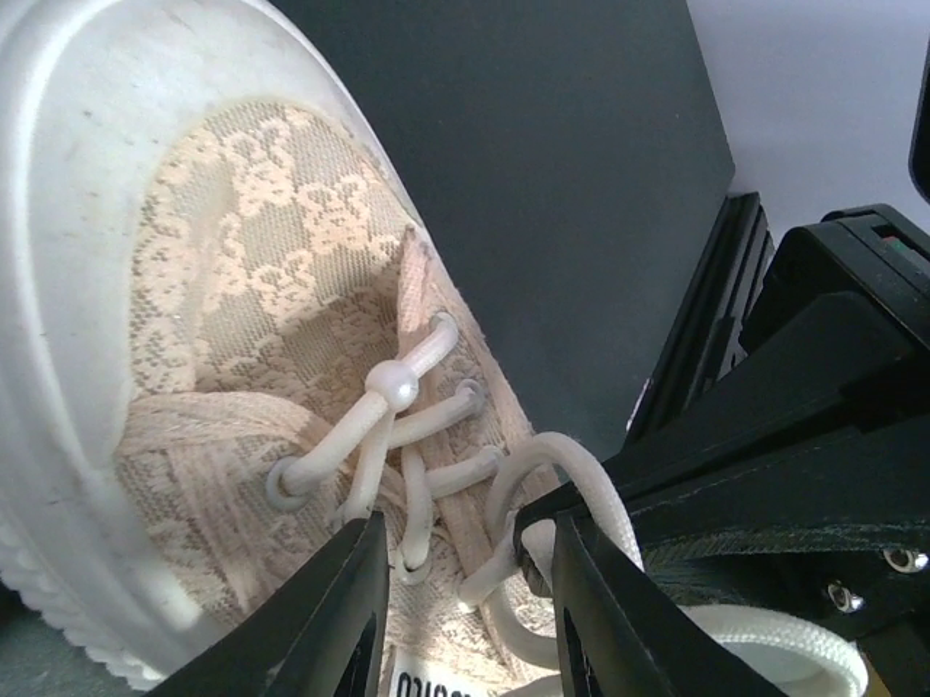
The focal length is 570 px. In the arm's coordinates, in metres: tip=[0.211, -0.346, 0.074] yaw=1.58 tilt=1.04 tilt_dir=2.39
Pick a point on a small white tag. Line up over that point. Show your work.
Small white tag: pixel (417, 678)
Spot straight below the gripper: (416, 544)
Offset right in the picture ≈ 0.001 m
Offset up in the picture ≈ -0.023 m
Picture right, in the arm's axes = (cos(yaw), sin(yaw)) = (cos(1.58), sin(1.58)) = (-0.009, 1.000)
Picture up, in the arm's axes = (-sin(yaw), cos(yaw)) = (-1.000, -0.009)
Move = offset right × picture right + offset up × picture up = 0.001 × (-0.009, 1.000) + (-0.023) × (-1.000, -0.009) = (0.023, 0.001) m
Target = tip + move = (0.211, -0.346) + (0.023, 0.001) = (0.234, -0.345) m
Distance to move = √(0.023² + 0.001²) = 0.023 m
Already lined up (within 0.02 m)? 0.023 ≥ 0.02, so no
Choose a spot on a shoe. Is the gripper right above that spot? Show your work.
Shoe: pixel (230, 298)
Spot straight below the gripper: (416, 544)
Offset right in the picture ≈ -0.031 m
Offset up in the picture ≈ 0.043 m
Picture right, in the arm's axes = (cos(yaw), sin(yaw)) = (cos(1.58), sin(1.58)) = (-0.009, 1.000)
Picture up, in the arm's axes = (-sin(yaw), cos(yaw)) = (-1.000, -0.009)
Move = offset right × picture right + offset up × picture up = -0.031 × (-0.009, 1.000) + 0.043 × (-1.000, -0.009) = (-0.043, -0.031) m
Target = tip + move = (0.211, -0.346) + (-0.043, -0.031) = (0.168, -0.377) m
Distance to move = √((-0.043)² + (-0.031)²) = 0.053 m
Lined up (within 0.02 m)? 0.053 ≥ 0.02, so no
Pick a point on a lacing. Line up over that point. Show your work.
Lacing: pixel (753, 632)
Spot straight below the gripper: (416, 544)
Offset right in the picture ≈ 0.025 m
Offset up in the picture ≈ -0.011 m
Picture right, in the arm's axes = (cos(yaw), sin(yaw)) = (cos(1.58), sin(1.58)) = (-0.009, 1.000)
Picture up, in the arm's axes = (-sin(yaw), cos(yaw)) = (-1.000, -0.009)
Move = offset right × picture right + offset up × picture up = 0.025 × (-0.009, 1.000) + (-0.011) × (-1.000, -0.009) = (0.011, 0.025) m
Target = tip + move = (0.211, -0.346) + (0.011, 0.025) = (0.222, -0.321) m
Distance to move = √(0.011² + 0.025²) = 0.027 m
Already lined up (within 0.02 m)? 0.027 ≥ 0.02, so no
